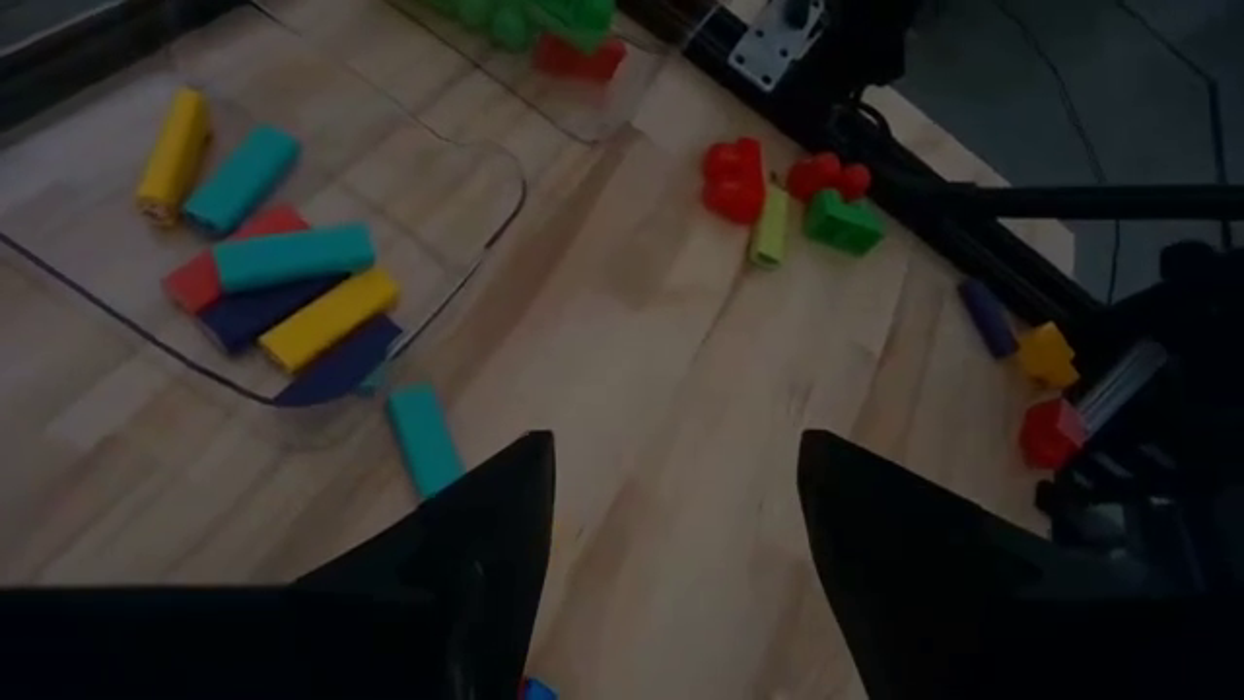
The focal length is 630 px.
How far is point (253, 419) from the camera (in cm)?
31.9
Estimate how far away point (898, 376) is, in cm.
51.6
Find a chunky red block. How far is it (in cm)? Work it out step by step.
Pixel: (731, 195)
Opposite edges: (733, 142), (733, 220)
Size in pixels = 220 - 142 = 78 px
True size: about 6.3 cm
Depth = focal length * true size / size in pixels = 630 * 6.3 / 78 = 50.9 cm
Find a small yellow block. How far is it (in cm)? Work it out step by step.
Pixel: (1046, 356)
Opposite edges: (1032, 329), (1061, 387)
Size in pixels = sqrt((1061 - 1032)^2 + (387 - 329)^2) = 65 px
True size: about 5.8 cm
Depth = focal length * true size / size in pixels = 630 * 5.8 / 65 = 56.2 cm
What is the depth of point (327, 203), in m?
0.382
